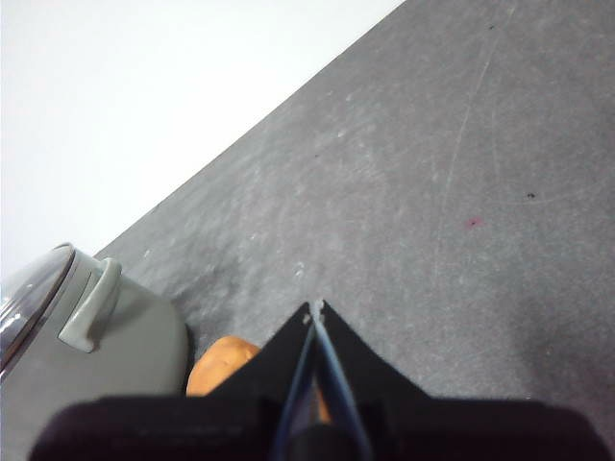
> How far is the fingertip position from the potato? Answer in m. Digits only.
0.153
> How far apart are the fingertips and the pot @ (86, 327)? Answer in m. Digits only.
0.230
